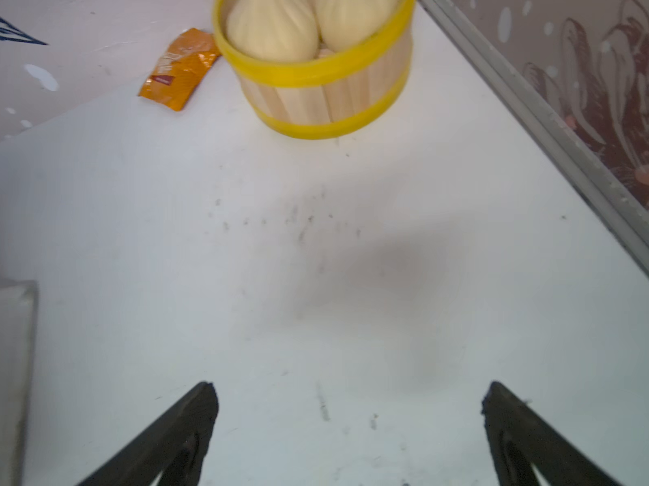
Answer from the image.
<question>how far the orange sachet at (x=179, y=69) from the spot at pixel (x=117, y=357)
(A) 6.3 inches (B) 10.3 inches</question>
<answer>(B)</answer>
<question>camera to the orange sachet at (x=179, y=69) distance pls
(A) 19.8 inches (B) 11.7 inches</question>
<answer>(B)</answer>
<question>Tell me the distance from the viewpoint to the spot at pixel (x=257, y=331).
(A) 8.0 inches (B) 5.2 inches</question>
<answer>(A)</answer>
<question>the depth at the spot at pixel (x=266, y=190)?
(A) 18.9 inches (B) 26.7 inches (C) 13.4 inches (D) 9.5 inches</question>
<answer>(D)</answer>
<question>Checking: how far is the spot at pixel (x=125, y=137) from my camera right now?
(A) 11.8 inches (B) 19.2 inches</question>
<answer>(A)</answer>
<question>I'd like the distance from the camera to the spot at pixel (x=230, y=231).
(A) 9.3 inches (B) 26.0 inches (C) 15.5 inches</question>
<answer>(A)</answer>
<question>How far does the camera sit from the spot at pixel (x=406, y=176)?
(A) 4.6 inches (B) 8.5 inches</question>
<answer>(B)</answer>
